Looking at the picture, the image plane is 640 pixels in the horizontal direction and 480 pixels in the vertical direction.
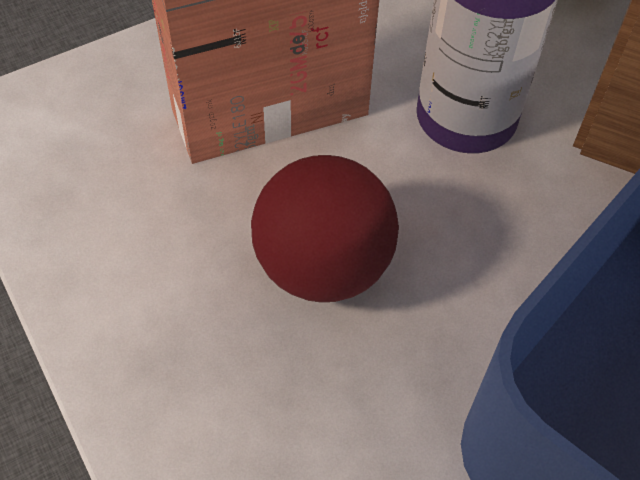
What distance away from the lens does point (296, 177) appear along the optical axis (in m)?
0.389

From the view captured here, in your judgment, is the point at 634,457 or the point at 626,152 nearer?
the point at 634,457

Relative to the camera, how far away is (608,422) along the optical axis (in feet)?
1.300

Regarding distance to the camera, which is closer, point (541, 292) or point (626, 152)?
point (541, 292)

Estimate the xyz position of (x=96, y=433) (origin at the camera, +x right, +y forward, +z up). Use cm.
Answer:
(-9.7, 39.3, -8.4)

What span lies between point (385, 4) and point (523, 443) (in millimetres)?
303

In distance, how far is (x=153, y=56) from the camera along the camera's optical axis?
510mm

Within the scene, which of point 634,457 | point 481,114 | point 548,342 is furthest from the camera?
point 481,114

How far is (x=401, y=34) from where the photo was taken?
52.2 cm

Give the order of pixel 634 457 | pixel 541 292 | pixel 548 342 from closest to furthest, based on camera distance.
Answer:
pixel 541 292 < pixel 634 457 < pixel 548 342

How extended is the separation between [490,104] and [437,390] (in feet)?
0.467

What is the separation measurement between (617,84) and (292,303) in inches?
7.30

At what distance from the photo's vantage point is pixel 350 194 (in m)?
0.382

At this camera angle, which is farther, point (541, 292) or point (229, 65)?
point (229, 65)

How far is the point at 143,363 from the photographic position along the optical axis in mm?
410

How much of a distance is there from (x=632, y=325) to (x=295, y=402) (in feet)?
0.527

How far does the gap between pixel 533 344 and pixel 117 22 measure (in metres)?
1.324

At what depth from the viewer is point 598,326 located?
0.421m

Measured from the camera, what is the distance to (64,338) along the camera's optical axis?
16.39 inches

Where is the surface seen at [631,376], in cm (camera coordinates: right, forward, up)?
(14.0, 40.8, -6.1)

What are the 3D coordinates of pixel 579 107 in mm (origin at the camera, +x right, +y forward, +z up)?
(142, 495, 72)

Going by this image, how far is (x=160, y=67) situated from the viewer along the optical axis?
505 mm

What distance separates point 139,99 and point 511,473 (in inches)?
11.04
